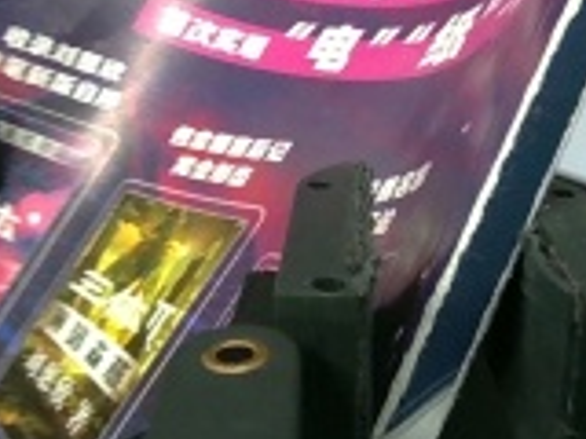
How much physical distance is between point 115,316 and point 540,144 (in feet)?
0.316

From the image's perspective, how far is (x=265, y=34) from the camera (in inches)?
6.68

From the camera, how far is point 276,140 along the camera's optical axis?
161 millimetres

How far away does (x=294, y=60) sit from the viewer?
166 millimetres

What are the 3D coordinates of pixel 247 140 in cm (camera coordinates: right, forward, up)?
(-0.9, 16.3, 1.6)

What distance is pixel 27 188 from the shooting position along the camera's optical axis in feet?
0.565

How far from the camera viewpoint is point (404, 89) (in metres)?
0.152

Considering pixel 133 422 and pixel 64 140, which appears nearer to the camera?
pixel 133 422

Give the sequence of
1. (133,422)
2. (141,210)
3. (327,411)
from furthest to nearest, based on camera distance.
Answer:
(141,210)
(133,422)
(327,411)

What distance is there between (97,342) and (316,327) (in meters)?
0.087

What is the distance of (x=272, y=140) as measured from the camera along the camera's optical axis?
6.34 inches

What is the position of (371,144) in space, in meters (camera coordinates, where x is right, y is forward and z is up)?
(0.015, 0.149, 0.014)

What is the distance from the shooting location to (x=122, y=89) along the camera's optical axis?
176 mm

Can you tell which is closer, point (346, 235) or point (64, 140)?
point (346, 235)

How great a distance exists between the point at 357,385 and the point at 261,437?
0.055 feet

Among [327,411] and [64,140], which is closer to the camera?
[327,411]

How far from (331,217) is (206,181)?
0.074 m

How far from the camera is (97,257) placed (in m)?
0.164

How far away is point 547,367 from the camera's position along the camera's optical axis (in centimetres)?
7.9

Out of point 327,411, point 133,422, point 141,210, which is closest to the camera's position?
point 327,411

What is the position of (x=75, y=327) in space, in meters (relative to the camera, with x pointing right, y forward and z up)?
(-0.041, 0.157, -0.021)
